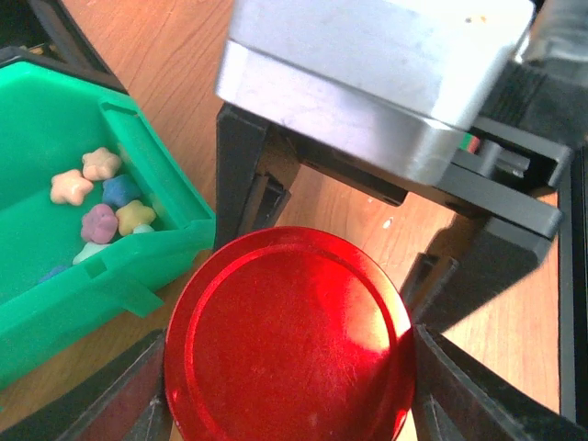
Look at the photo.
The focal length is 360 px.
Operator: How far is the red lid displaced sideways from the gripper fingers, in cm? Reply in plain English.
Robot: That's 0.1 cm to the left.
